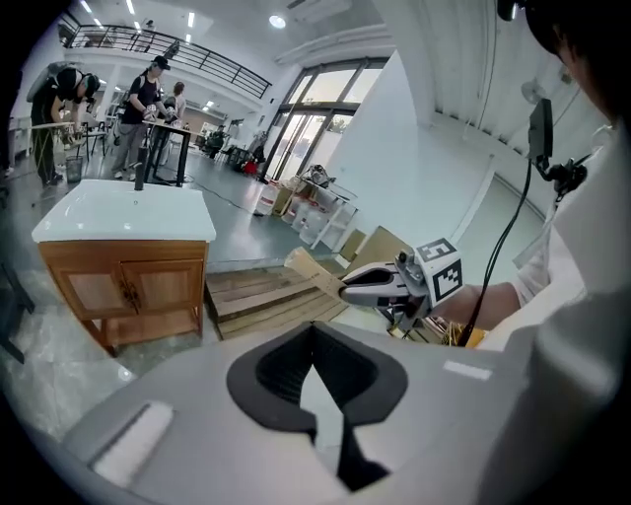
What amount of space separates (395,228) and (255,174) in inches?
169.35

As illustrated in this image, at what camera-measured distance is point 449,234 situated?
59.82 inches

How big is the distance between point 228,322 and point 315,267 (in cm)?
97.0

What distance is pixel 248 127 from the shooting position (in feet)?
13.211

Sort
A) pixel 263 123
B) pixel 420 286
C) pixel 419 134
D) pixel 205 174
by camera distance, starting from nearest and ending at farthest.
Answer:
pixel 420 286 < pixel 419 134 < pixel 205 174 < pixel 263 123

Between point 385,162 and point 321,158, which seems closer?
point 385,162

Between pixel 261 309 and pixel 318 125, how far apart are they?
4.066 meters

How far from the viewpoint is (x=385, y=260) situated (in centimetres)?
200.3

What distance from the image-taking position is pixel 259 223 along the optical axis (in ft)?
6.223

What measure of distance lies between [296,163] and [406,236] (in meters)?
3.146

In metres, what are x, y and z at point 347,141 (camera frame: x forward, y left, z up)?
(2.253, -0.595, 1.934)

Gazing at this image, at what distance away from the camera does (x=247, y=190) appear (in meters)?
2.842

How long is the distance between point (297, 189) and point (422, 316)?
8.417 feet

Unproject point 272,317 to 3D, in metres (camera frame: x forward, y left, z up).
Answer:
(1.074, 0.320, -0.517)

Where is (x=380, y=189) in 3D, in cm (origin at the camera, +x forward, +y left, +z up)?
(202.6, -99.0, 91.0)

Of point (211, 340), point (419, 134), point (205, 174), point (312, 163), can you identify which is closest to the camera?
point (211, 340)

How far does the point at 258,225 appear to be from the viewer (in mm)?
1843

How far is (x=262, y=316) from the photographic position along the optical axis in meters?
1.036

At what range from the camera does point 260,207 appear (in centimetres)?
216.6

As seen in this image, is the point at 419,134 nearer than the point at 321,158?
Yes

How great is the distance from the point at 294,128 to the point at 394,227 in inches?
152.98

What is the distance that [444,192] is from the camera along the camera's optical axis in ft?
4.958
